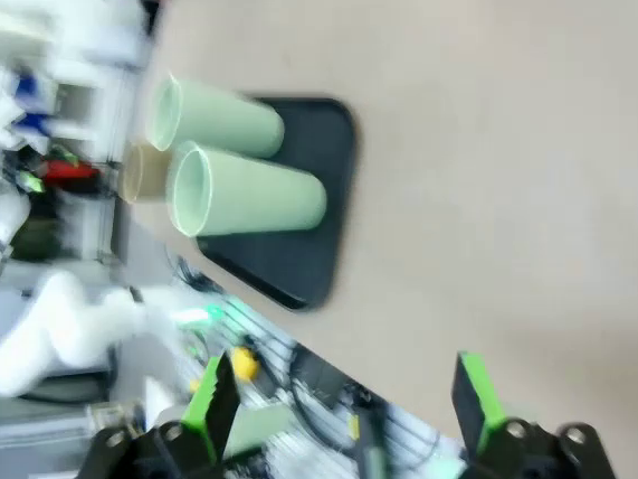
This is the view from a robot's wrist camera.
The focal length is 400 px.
Along the optical axis, the spot at (270,30) is offset behind the green cups located at (249,191) by 17 cm.
The range from the camera to the spot at (93,54) is 331 cm.
The tray located at (311,263) appears at a camera distance of 49 cm.
